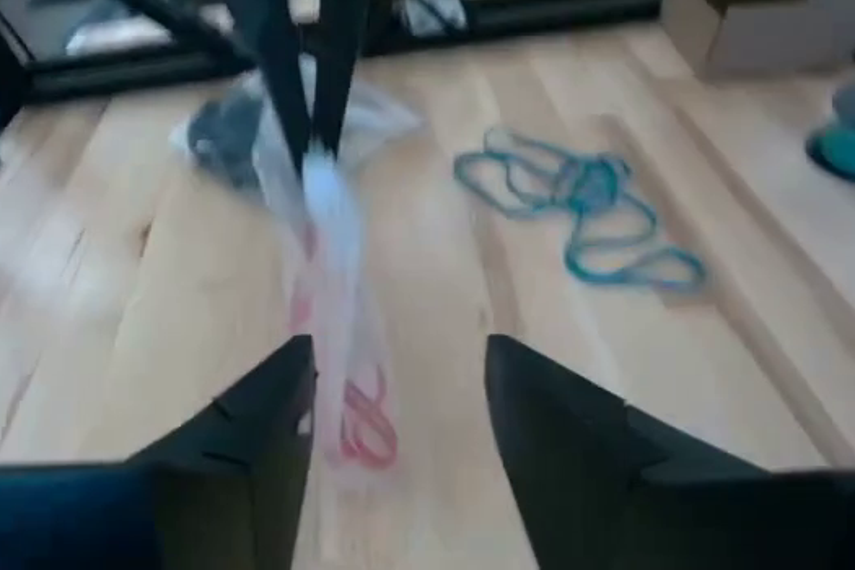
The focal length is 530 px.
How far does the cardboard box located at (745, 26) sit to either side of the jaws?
Approximately 26.6 cm to the right.

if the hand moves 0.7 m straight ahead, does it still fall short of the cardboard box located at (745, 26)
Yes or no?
no

